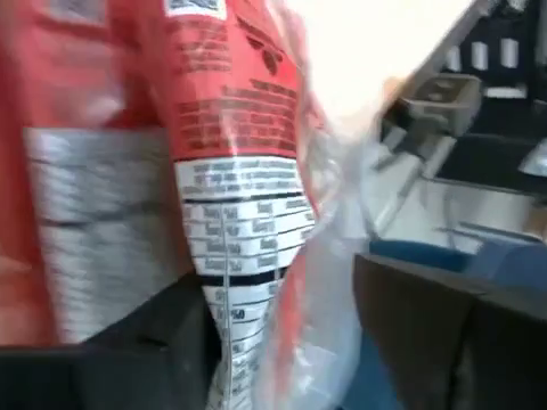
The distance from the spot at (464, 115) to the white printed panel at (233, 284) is 0.286 meters.
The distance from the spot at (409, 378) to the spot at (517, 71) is 0.804 meters.
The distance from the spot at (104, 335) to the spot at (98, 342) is 0.004 meters.
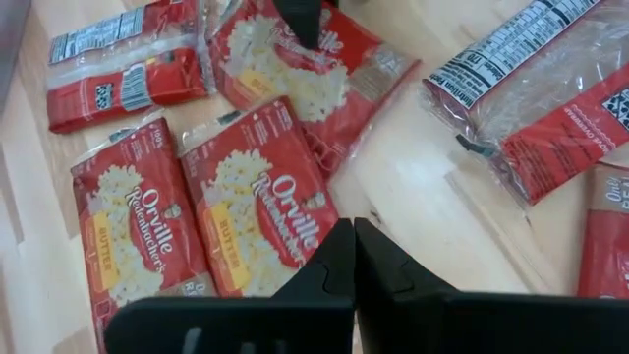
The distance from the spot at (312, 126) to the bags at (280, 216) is 0.069 meters.
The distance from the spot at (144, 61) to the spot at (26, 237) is 0.193 meters.
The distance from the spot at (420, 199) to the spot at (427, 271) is 0.150 meters.
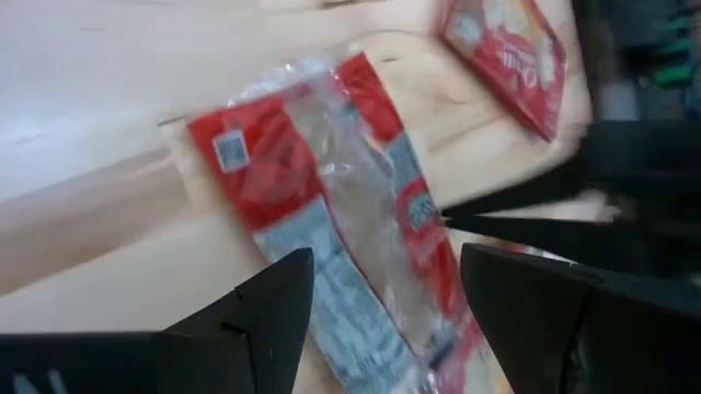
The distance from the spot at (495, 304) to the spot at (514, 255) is 0.013 meters.
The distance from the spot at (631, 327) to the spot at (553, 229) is 0.134 meters.
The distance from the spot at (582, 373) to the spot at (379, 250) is 0.133 meters.
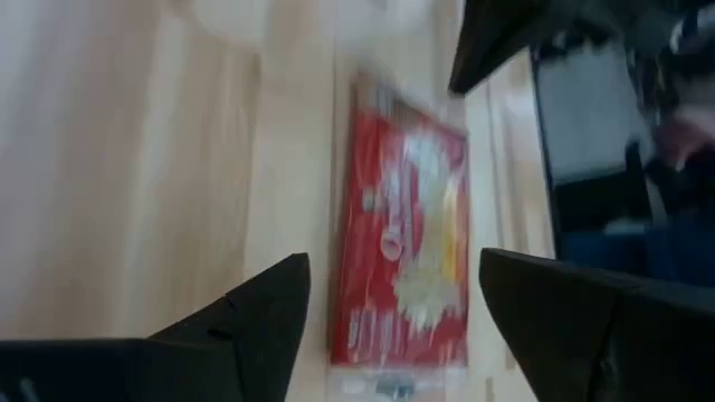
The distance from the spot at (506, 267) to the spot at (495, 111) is 0.312 meters.
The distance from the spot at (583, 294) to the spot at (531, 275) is 0.012 meters.
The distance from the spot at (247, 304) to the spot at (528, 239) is 0.337 meters.
